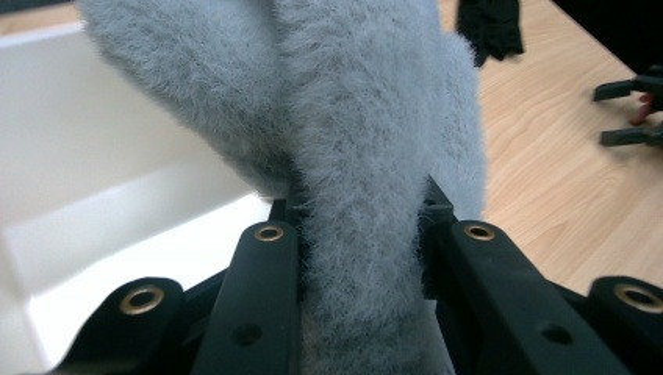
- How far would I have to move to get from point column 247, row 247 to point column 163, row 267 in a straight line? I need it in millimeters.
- 220 mm
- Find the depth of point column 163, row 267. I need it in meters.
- 0.256 m
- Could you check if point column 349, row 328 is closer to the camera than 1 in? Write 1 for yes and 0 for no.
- 0
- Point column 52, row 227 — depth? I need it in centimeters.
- 25.1 cm
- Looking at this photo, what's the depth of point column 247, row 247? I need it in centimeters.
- 7.1 cm
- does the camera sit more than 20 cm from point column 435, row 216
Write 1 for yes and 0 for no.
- 0
